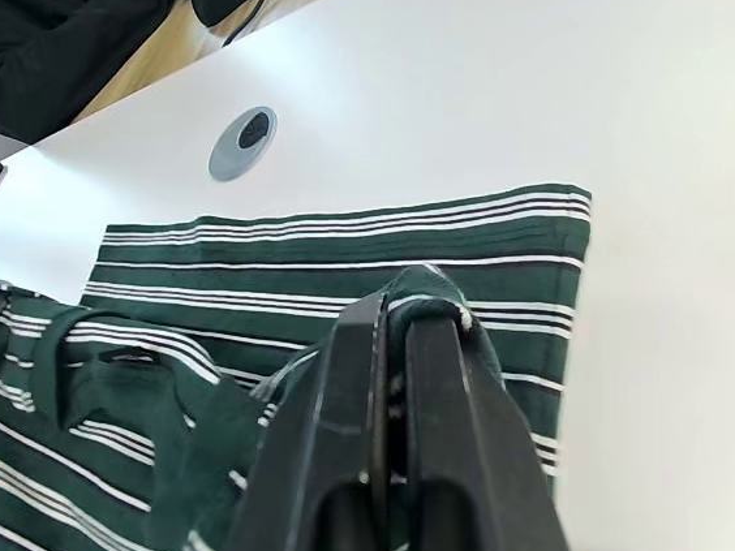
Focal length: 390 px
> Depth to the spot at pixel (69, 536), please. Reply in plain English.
About 17.8 cm from the camera.
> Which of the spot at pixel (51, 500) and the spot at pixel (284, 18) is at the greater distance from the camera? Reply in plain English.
The spot at pixel (284, 18) lies farther out.
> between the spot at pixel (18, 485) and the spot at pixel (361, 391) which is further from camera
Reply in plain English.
My answer is the spot at pixel (18, 485).
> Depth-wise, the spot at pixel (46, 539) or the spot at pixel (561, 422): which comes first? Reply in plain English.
I'd say the spot at pixel (561, 422).
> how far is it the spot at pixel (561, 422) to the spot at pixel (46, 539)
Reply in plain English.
23.0 cm
